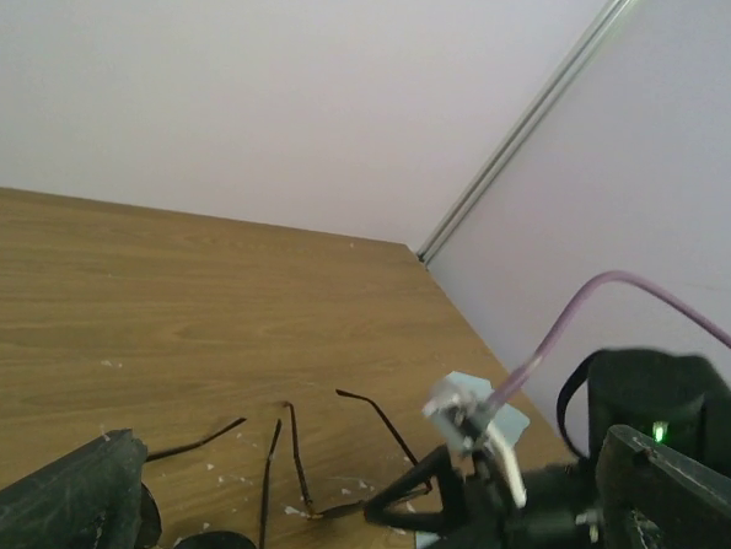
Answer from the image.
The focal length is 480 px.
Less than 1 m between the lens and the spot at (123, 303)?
yep

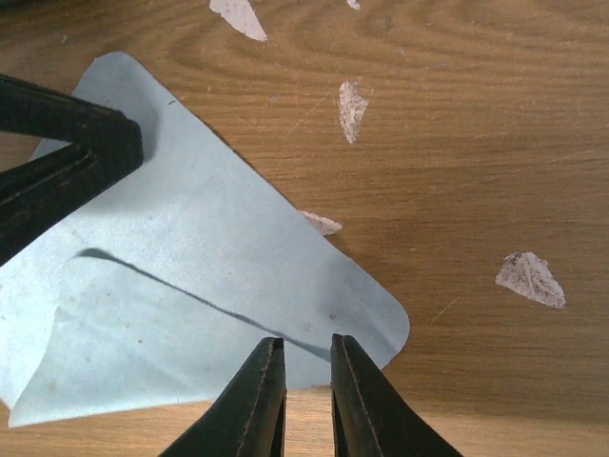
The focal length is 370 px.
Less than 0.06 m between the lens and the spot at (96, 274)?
nope

